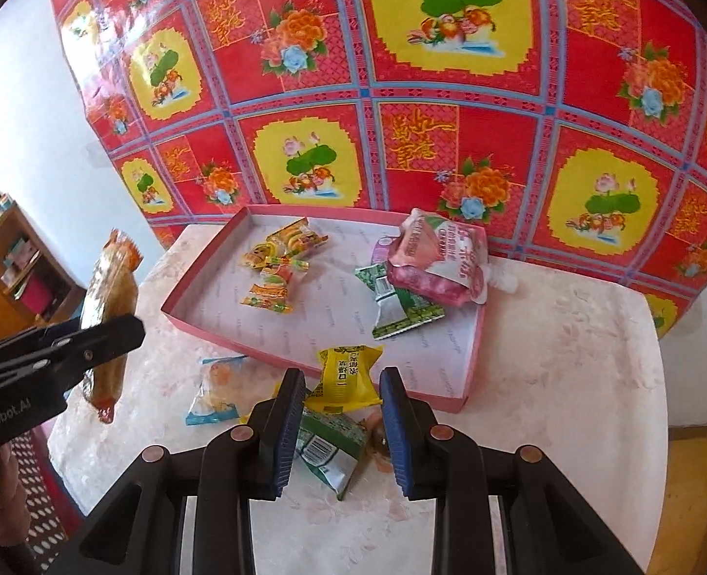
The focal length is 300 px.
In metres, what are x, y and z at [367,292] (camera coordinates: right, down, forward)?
(0.013, 0.005, 0.269)

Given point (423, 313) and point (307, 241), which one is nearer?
point (423, 313)

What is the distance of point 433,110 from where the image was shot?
0.202m

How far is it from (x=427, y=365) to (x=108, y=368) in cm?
20.9

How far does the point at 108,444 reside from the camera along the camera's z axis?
0.189 metres

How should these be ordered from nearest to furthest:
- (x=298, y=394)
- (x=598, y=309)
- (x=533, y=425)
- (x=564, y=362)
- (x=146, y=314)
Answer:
(x=298, y=394) < (x=533, y=425) < (x=564, y=362) < (x=598, y=309) < (x=146, y=314)

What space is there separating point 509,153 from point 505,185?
0.032 metres

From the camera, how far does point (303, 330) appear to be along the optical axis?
252 mm

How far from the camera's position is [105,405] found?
0.353 feet

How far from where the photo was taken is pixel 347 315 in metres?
0.255

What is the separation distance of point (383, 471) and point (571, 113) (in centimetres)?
29.0

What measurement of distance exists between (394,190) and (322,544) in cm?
29.6

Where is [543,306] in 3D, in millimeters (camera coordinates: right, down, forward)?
(172, 16, 231)

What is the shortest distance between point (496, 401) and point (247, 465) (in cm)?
18.5

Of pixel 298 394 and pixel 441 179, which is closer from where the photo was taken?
pixel 298 394

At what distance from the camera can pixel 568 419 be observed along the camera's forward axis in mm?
162

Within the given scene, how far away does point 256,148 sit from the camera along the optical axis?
279 mm

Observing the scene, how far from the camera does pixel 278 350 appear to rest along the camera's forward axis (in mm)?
241

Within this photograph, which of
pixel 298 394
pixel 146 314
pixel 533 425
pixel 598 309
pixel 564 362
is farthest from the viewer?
pixel 146 314

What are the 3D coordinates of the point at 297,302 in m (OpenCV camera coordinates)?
(-0.051, 0.014, 0.272)

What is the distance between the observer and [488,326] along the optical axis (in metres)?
0.231

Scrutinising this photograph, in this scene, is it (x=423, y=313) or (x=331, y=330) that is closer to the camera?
(x=423, y=313)

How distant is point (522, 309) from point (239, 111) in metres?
0.327
